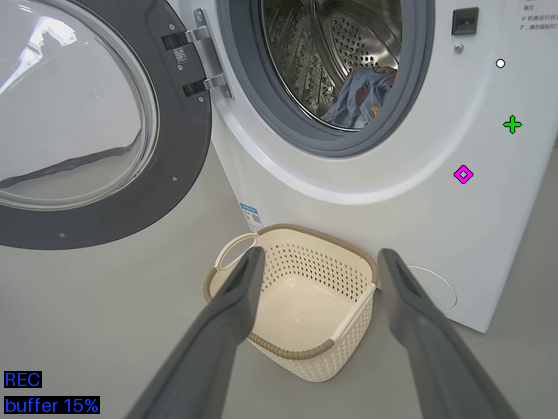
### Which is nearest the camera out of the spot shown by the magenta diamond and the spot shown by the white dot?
The nearer one is the spot shown by the white dot.

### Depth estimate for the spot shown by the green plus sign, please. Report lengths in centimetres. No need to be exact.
24 cm from the camera.

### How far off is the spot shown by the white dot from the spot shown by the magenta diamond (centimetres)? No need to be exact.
About 12 cm apart.

